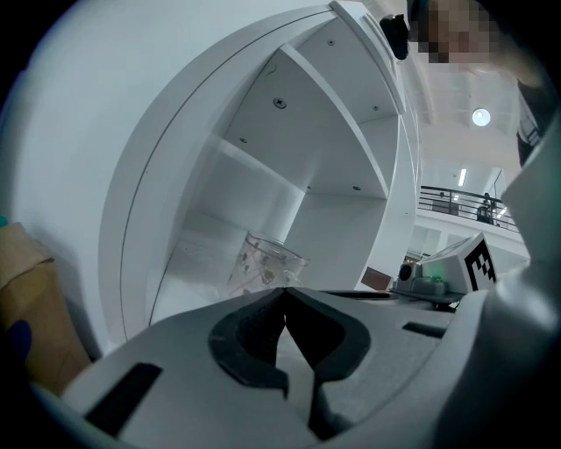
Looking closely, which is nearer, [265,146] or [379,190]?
[379,190]

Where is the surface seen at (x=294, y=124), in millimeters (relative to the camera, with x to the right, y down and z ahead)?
(16, -120, 135)

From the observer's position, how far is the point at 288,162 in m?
0.24

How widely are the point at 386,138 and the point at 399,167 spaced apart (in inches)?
10.23

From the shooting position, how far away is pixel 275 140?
0.608 feet

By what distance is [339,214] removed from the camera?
0.27 m

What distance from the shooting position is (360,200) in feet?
0.79

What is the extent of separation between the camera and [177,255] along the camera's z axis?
0.18 m

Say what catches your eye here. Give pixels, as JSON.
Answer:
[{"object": "cup", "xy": [262, 262]}]

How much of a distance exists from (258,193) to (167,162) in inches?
11.39

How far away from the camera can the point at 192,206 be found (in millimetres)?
251

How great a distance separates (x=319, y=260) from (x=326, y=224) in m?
0.08

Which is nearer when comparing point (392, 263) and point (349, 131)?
point (349, 131)

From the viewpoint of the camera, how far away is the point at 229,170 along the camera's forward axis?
28.1cm

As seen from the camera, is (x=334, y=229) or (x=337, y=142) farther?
(x=334, y=229)

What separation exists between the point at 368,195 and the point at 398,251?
2.381ft

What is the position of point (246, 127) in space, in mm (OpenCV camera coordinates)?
(-53, -149, 173)

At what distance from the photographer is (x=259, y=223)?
0.35m
